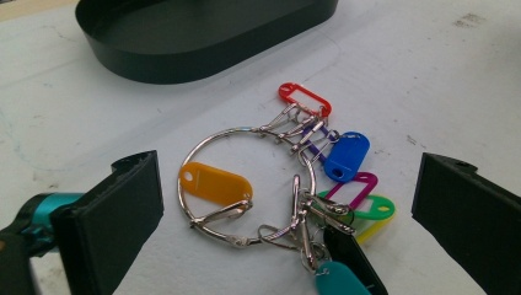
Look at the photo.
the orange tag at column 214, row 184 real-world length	49 mm
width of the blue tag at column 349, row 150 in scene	22 mm
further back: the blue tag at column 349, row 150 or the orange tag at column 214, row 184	the blue tag
